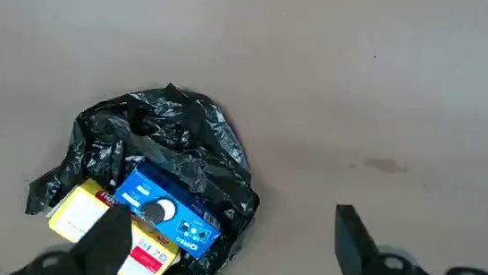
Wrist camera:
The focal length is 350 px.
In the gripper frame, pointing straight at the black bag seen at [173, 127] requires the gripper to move down.
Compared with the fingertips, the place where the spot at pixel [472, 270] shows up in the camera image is lower.
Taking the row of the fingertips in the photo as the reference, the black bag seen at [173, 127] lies above it.
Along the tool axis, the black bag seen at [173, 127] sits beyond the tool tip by 34 cm.
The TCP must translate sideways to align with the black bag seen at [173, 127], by 11 cm left.
